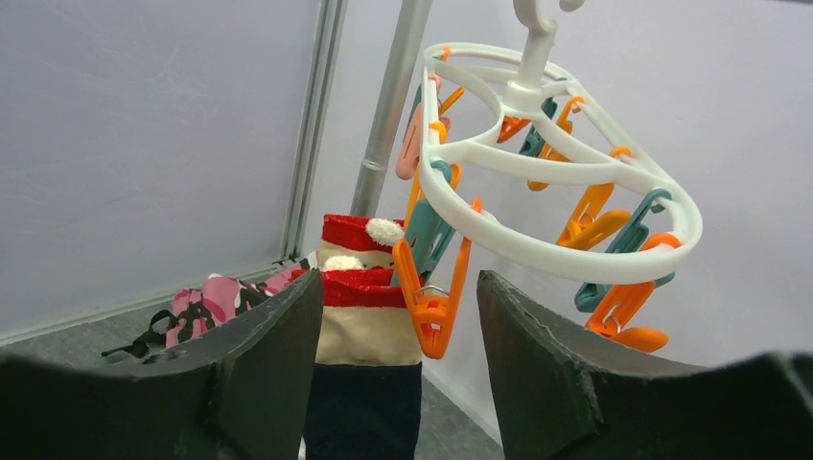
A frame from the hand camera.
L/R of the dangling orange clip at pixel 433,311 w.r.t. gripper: Right
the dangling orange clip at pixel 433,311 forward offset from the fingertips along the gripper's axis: 0.006 meters
